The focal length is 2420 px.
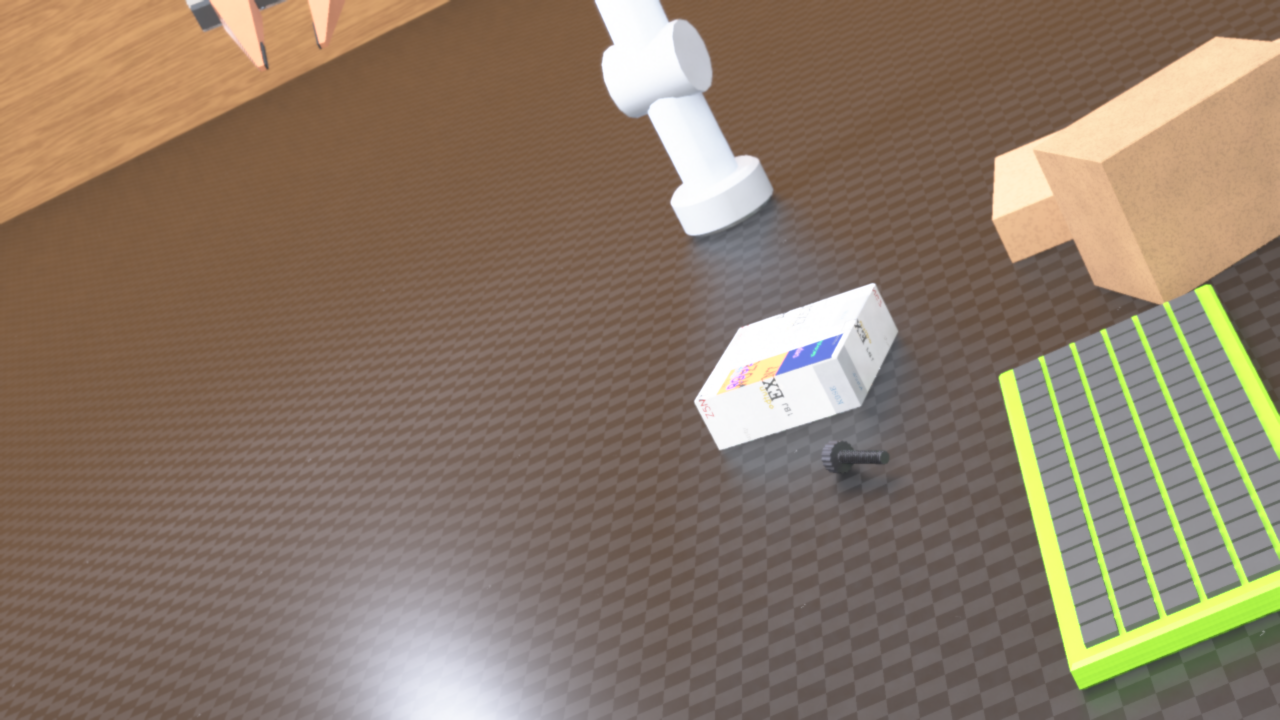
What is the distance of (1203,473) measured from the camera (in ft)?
3.798

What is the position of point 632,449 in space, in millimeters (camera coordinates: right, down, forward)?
(-5, 60, 1616)

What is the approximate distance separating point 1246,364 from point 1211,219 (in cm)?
17.5

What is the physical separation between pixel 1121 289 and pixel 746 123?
853 millimetres

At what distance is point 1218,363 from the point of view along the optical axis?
1.259 meters

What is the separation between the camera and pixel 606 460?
1621mm

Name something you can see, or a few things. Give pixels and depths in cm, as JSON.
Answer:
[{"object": "box", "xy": [797, 367], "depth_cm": 149.2}]

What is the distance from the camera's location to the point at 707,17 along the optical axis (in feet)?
9.170

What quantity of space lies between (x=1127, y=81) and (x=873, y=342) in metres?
0.413

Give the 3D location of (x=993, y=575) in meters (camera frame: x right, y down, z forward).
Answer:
(0.176, 0.107, 1.205)

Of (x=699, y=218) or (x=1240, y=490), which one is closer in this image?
(x=1240, y=490)

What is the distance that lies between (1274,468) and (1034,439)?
0.178 m

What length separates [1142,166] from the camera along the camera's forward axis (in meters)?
1.383

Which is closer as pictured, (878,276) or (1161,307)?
(1161,307)

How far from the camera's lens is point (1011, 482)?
129.1 cm

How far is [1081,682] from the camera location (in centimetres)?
106.3

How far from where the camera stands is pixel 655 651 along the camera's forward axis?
1314 millimetres

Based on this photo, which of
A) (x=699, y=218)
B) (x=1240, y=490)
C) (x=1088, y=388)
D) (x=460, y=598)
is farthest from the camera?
(x=699, y=218)
